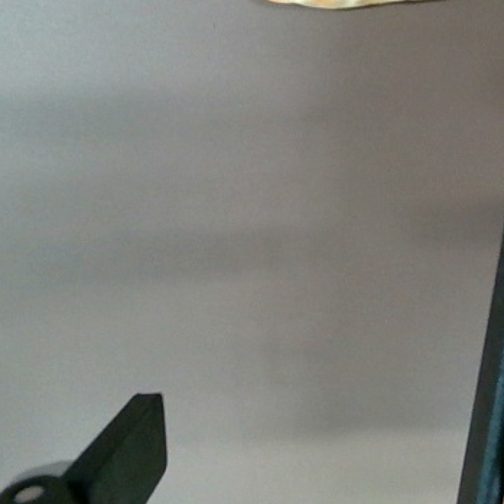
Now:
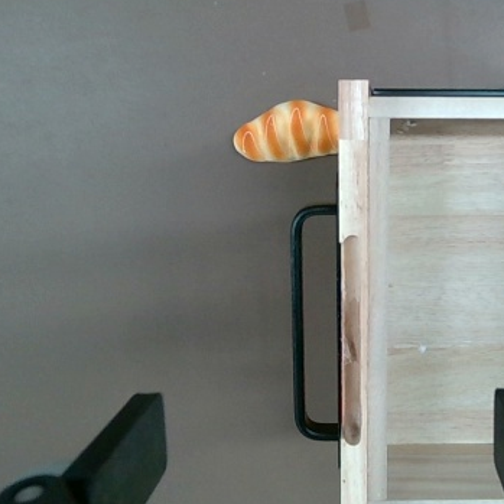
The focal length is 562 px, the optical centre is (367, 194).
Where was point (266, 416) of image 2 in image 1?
[270, 409]
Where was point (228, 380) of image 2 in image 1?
[213, 360]
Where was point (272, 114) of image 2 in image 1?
out of view
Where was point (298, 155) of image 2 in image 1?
out of view
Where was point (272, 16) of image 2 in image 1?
out of view
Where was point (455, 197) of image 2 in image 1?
out of view
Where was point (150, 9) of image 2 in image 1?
out of view
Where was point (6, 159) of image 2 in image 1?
out of view
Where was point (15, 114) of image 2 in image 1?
out of view
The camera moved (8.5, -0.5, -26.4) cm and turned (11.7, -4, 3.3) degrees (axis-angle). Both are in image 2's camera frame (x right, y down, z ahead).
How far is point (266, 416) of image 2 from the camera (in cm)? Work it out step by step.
In image 1: (270, 409)
Lens distortion: small
Without the rotation = (270, 409) rotated by (-11.7, 4, -3.3) degrees = (319, 556)
Shift in y = 556 − 416 = 140 px
Pixels from centre = 556 − 194 = 362 px
Depth = (focal length × move down − pixels from centre × move ahead) / shift = (562 × (-0.5) − 362 × (-26.4)) / 140 = (-281 − (-9556.8)) / 140 = 9275.8 / 140 = 66.3 cm
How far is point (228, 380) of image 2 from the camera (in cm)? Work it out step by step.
In image 1: (213, 360)
Lens distortion: small
Without the rotation = (213, 360) rotated by (-11.7, 4, -3.3) degrees = (257, 499)
Shift in y = 499 − 380 = 119 px
Pixels from centre = 499 − 194 = 305 px
Depth = (focal length × move down − pixels from centre × move ahead) / shift = (562 × (-0.5) − 305 × (-26.4)) / 119 = (-281 − (-8052)) / 119 = 7771 / 119 = 65.3 cm
